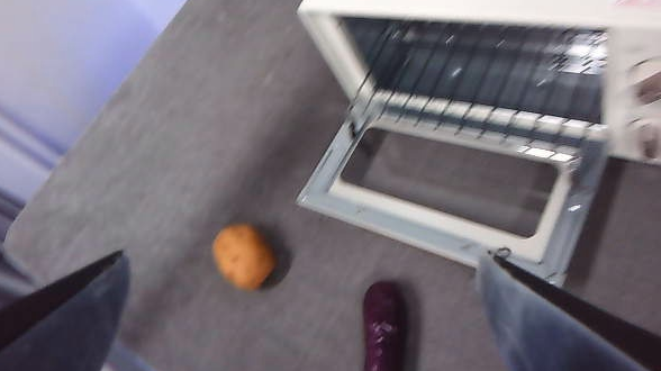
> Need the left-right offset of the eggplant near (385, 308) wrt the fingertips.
Approximately 7.4 cm right.
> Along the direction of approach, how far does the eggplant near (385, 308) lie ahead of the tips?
It's 29.7 cm.
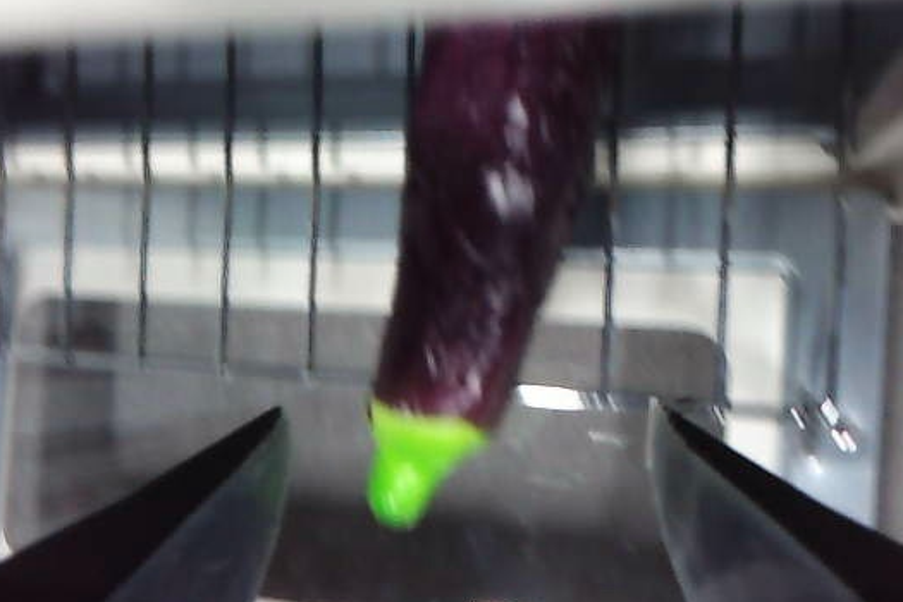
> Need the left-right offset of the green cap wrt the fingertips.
Approximately 1.2 cm left.
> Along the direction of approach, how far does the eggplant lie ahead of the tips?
It's 5.0 cm.
